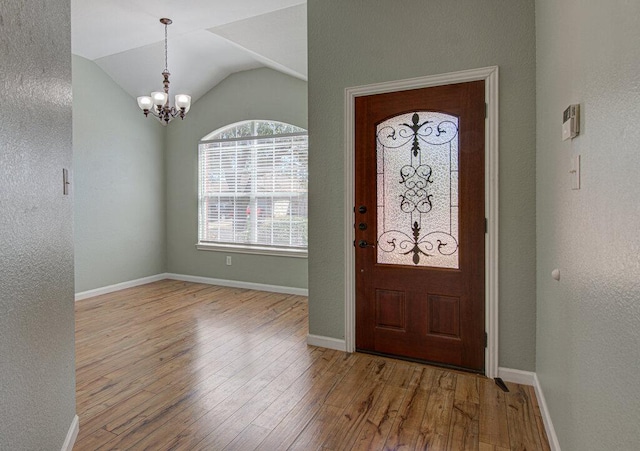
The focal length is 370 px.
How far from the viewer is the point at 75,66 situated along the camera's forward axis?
15.3 feet

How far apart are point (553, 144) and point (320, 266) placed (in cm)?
193

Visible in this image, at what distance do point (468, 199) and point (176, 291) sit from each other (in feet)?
13.8

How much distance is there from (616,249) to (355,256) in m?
2.08

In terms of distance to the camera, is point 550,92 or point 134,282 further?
point 134,282

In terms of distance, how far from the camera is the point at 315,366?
2836 millimetres

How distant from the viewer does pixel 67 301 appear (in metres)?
1.89

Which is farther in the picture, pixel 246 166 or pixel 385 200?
pixel 246 166

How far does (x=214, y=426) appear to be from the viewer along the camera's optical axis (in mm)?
2061

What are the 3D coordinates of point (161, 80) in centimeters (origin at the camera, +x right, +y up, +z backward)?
(-224, 205, -521)

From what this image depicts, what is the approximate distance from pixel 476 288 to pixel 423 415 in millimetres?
989

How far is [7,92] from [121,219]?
4637 mm

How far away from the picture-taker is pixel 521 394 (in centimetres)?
241

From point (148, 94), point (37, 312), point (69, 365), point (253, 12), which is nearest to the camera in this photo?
point (37, 312)

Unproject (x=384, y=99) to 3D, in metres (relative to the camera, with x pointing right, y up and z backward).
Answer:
(0.51, 1.01, -2.94)

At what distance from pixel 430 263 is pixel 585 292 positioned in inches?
57.2

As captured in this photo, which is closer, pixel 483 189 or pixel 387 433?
pixel 387 433

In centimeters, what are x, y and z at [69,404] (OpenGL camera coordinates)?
(-128, -91, -188)

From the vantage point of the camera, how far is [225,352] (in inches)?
122

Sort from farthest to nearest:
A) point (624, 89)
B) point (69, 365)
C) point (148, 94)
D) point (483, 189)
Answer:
point (148, 94) → point (483, 189) → point (69, 365) → point (624, 89)

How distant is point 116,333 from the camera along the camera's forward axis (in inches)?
140

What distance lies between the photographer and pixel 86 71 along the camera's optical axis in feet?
15.8

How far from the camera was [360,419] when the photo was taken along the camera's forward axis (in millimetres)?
2133
